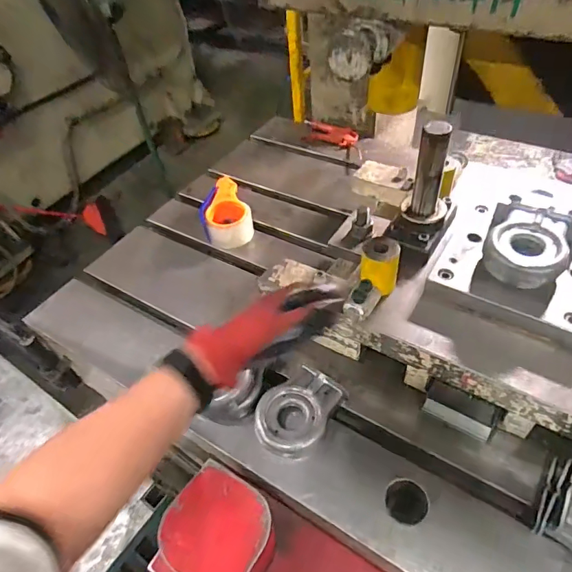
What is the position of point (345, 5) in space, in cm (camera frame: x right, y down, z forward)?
(4.6, -21.7, 34.4)

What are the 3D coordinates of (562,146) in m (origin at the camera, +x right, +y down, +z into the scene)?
(0.244, -0.123, 0.394)

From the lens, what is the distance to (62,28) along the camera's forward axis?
226.6 cm

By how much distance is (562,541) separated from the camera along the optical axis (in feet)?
1.648

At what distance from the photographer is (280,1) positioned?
0.368 m

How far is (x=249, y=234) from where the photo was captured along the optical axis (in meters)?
0.897

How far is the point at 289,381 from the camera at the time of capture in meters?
0.640

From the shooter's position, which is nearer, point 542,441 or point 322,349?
point 542,441

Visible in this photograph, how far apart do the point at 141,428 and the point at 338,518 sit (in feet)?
1.031

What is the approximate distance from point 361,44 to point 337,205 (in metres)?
0.653

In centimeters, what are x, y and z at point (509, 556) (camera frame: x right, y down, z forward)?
(25.4, 30.7, 50.6)

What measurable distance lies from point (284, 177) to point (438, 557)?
2.680 ft

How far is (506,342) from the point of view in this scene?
0.591 meters

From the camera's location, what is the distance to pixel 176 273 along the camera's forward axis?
0.858 m

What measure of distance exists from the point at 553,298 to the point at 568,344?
0.064 m

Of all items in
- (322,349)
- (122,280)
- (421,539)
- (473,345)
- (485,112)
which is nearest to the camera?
(485,112)

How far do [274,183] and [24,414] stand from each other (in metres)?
0.869

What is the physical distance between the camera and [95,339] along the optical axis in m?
0.835

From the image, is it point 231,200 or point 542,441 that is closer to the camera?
point 542,441

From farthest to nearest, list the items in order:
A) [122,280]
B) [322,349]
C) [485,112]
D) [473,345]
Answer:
[122,280] → [322,349] → [473,345] → [485,112]

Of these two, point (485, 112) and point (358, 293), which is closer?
point (485, 112)

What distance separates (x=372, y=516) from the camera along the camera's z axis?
554 mm

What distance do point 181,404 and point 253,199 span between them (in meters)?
0.656
